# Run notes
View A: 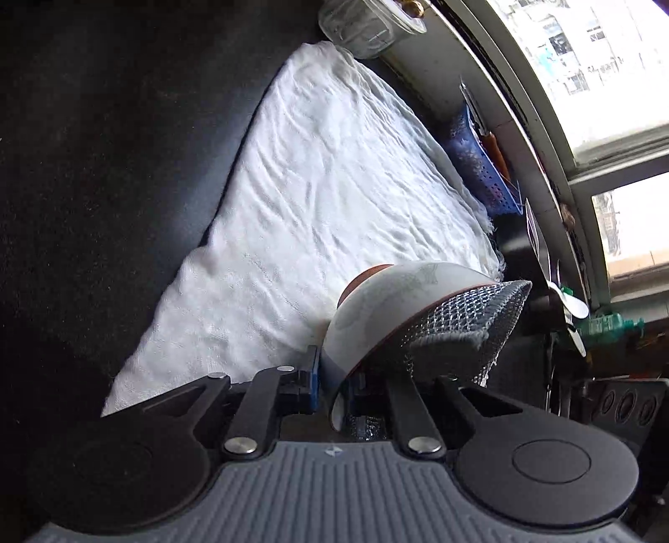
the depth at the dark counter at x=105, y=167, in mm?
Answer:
116 mm
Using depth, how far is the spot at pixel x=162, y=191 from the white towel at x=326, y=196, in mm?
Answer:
111 mm
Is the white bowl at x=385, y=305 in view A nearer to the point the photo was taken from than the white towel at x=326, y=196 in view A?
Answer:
yes
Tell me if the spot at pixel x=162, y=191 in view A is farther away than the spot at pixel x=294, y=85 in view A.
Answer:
no
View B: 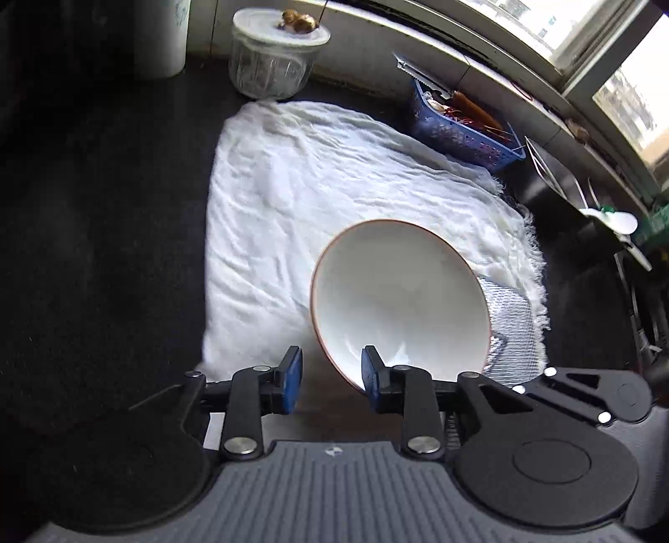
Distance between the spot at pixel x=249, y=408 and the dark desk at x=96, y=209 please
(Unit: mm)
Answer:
220 mm
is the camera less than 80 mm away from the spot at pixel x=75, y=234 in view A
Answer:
no
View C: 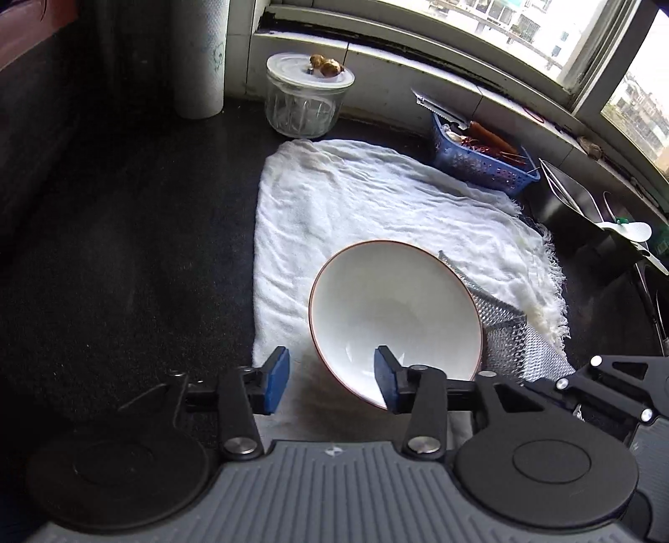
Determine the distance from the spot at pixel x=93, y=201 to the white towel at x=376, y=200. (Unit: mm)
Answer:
302 mm
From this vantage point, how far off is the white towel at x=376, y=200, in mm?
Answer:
319 mm
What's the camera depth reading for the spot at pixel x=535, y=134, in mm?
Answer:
382 mm
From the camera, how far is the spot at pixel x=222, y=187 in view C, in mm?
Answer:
289 mm
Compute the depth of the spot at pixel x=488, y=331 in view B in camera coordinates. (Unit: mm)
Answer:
165 mm
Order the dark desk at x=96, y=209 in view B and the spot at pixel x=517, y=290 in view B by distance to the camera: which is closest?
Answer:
the dark desk at x=96, y=209 in view B
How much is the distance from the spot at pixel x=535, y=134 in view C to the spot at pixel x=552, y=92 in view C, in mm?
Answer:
129 mm
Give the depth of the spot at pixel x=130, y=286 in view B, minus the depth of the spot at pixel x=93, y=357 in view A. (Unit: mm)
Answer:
79 mm
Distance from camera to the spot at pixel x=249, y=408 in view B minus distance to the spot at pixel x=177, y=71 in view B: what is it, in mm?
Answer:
-209 mm
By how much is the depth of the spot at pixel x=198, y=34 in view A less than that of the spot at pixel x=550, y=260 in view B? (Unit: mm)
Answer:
182 mm
